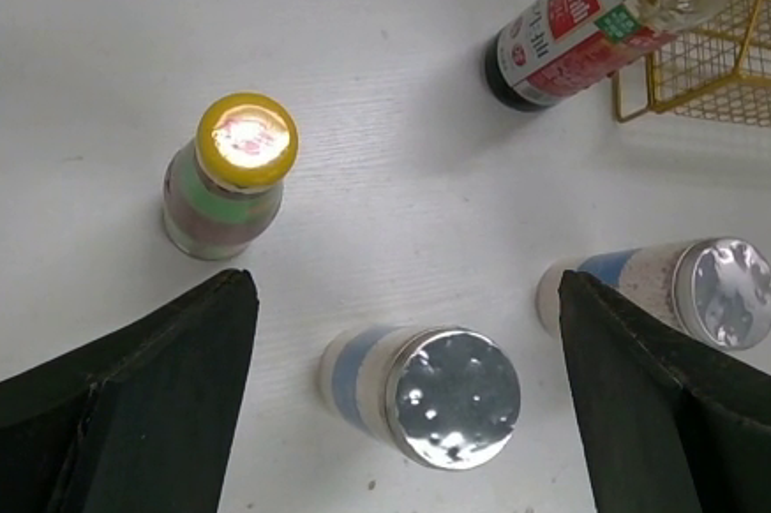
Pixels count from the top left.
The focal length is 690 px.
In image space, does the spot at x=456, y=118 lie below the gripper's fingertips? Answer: No.
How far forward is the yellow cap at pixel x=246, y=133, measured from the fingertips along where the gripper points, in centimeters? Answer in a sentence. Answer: In the gripper's forward direction, the gap from the tips to the yellow cap at pixel x=246, y=133 measures 8.2 cm.
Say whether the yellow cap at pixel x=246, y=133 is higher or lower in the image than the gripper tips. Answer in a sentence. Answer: In the image, the yellow cap at pixel x=246, y=133 appears higher than the gripper tips.
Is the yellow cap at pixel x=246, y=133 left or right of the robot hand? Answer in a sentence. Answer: To grasp the yellow cap at pixel x=246, y=133, the jaws have to slide left.
